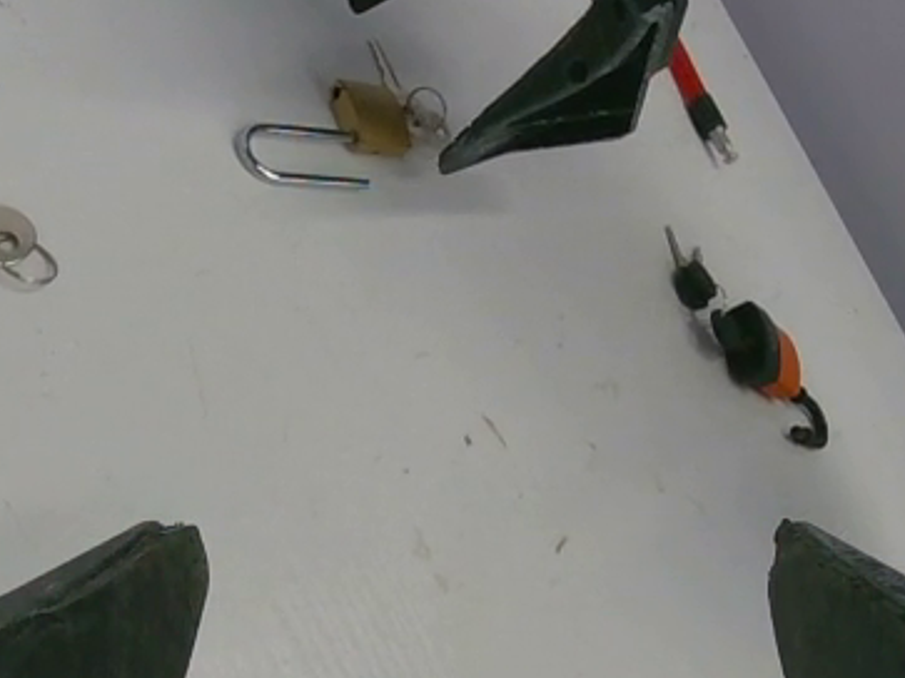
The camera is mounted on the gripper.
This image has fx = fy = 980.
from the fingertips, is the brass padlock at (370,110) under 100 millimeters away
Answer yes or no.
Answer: no
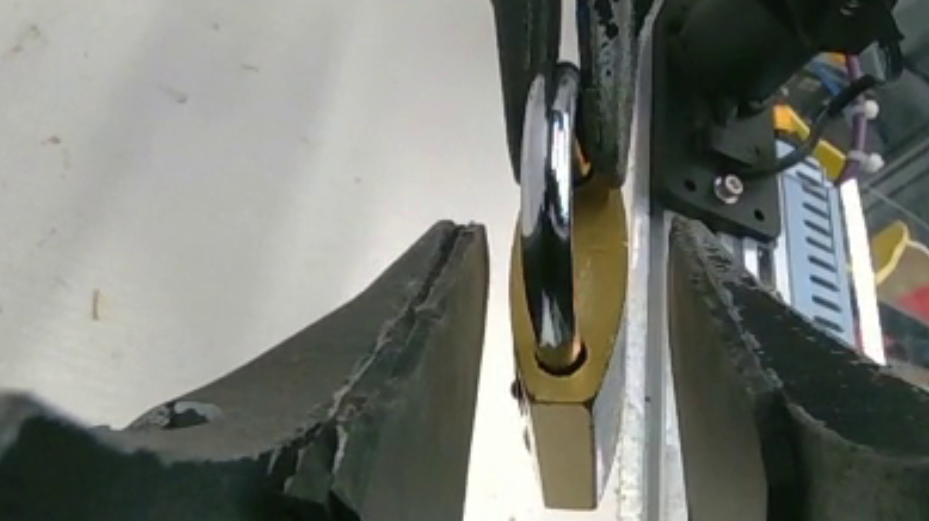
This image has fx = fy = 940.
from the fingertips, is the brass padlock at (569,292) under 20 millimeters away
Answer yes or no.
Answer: no
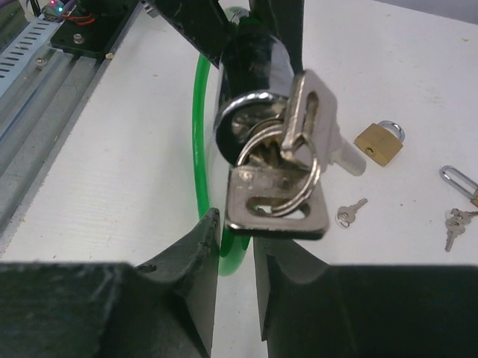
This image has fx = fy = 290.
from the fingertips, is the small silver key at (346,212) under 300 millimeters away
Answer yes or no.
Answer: yes
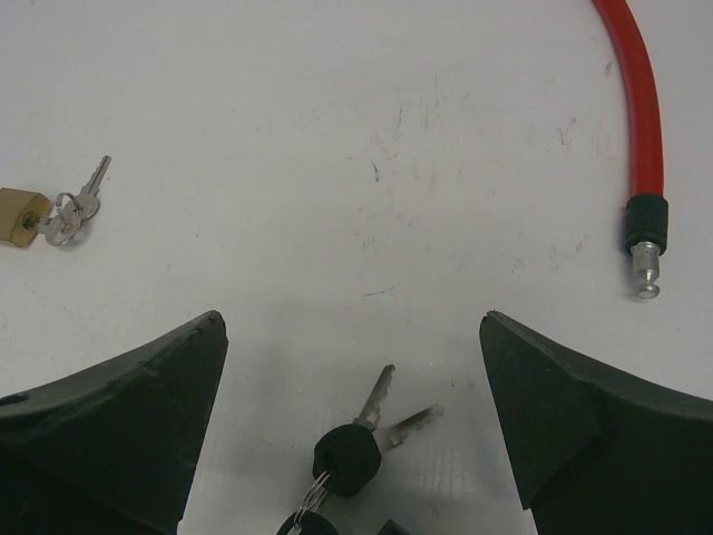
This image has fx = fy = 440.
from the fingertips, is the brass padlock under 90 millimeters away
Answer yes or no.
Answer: no
